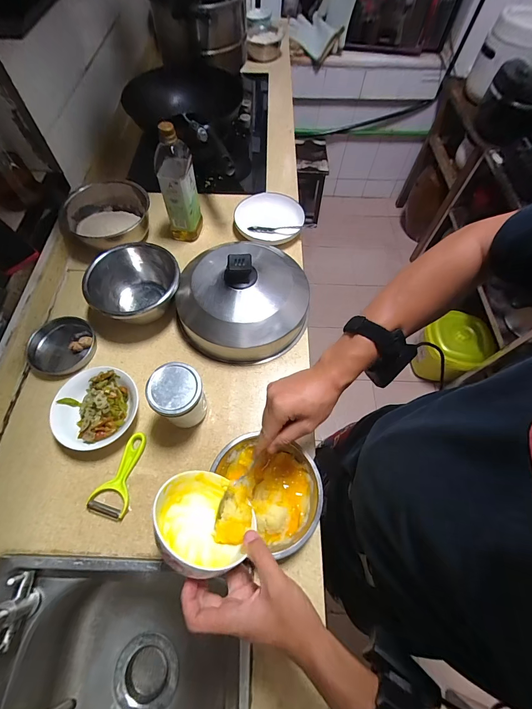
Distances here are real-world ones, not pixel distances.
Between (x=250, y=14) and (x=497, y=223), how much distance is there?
180.2cm

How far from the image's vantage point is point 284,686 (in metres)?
0.43

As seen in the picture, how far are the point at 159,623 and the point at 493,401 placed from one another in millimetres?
685

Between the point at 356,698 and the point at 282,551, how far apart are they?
0.572ft

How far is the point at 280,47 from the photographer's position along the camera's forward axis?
4.297ft

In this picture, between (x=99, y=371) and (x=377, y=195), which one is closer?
(x=99, y=371)

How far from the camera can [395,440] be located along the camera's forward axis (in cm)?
36.3

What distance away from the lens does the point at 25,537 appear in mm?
490

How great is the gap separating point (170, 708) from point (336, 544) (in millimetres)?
407

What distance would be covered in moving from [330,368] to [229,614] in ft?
0.95

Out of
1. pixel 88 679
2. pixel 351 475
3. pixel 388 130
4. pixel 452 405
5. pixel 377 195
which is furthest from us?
pixel 377 195

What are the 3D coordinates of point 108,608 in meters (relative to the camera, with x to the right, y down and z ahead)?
(-0.288, 0.462, 0.560)

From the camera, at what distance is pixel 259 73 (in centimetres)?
128.4

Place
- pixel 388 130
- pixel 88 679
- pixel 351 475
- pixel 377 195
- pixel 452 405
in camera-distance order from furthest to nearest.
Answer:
1. pixel 377 195
2. pixel 388 130
3. pixel 88 679
4. pixel 351 475
5. pixel 452 405

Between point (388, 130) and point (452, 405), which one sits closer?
point (452, 405)

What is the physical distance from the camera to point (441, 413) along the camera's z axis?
329mm

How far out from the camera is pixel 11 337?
595mm

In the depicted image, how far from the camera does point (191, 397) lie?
479mm

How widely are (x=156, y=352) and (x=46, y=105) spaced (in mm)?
1035

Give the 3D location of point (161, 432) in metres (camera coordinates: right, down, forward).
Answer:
(-0.194, 0.144, 0.567)

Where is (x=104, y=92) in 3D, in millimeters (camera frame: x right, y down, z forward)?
(-477, -772, 875)

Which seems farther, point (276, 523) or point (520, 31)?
point (520, 31)

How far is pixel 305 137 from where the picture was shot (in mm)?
1789
